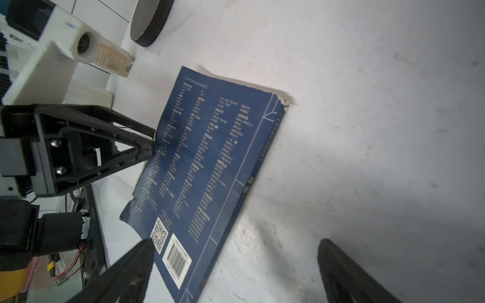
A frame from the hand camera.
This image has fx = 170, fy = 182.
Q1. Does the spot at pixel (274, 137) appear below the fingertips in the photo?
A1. No

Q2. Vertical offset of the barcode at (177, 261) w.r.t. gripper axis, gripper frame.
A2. Down: 2.6 inches

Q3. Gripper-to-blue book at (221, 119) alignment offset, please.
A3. Left: 0.6 inches and up: 1.8 inches

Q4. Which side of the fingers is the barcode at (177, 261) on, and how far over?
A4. Left: 2.1 inches

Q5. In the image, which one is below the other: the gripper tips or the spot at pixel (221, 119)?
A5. The gripper tips

